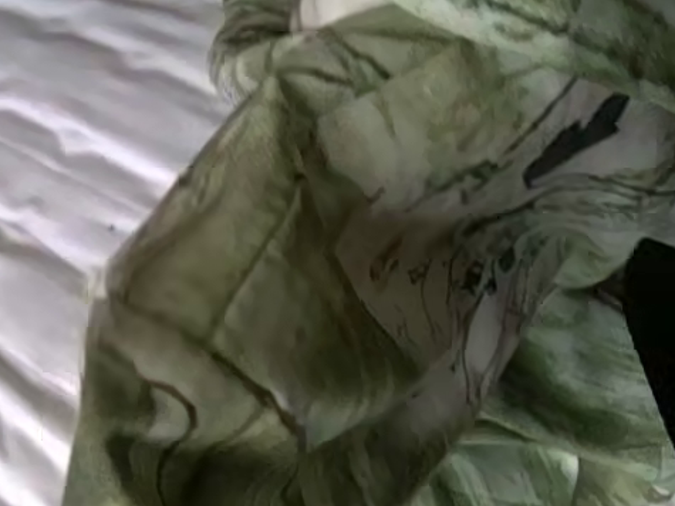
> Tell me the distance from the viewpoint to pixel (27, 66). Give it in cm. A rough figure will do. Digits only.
55
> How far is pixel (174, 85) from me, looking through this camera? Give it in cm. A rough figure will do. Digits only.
52
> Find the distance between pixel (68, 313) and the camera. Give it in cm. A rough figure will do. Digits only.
48
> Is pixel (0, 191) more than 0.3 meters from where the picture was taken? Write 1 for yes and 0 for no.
1
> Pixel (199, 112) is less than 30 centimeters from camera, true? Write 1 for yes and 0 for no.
0
